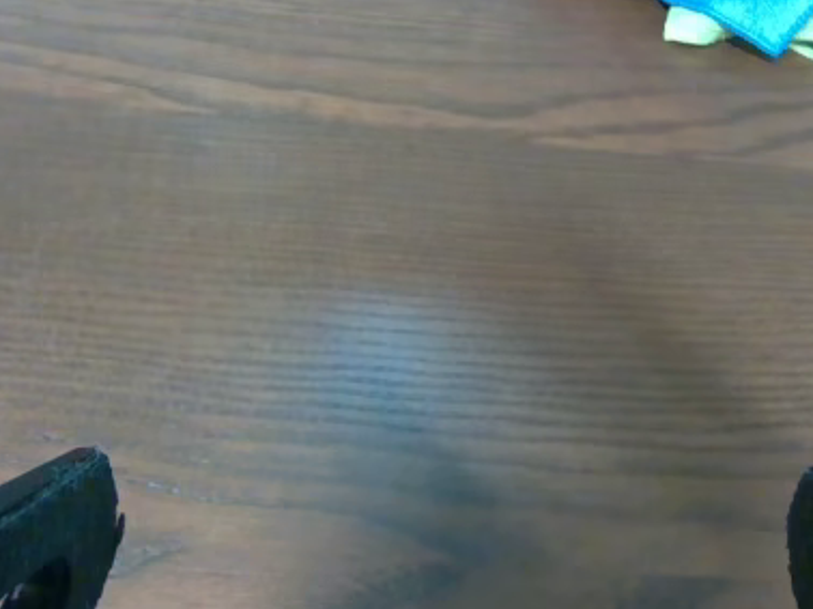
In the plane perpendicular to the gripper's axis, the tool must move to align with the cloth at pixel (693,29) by 12.5 cm to the right and 3.1 cm up.
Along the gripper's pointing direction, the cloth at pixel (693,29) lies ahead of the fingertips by 30.8 cm.
